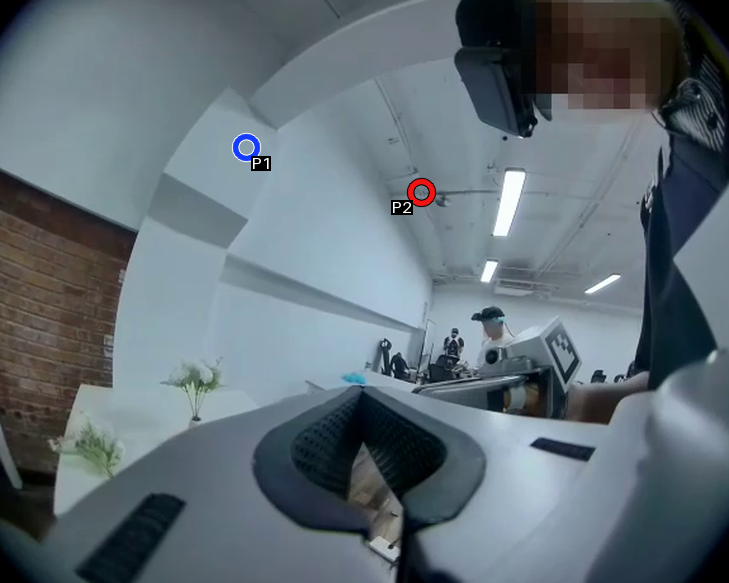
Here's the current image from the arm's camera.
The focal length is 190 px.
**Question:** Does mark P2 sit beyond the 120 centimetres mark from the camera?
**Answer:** yes

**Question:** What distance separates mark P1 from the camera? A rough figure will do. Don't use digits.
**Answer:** sixty-four centimetres

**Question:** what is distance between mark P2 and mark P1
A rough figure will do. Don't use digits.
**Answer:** two hundred nine centimetres

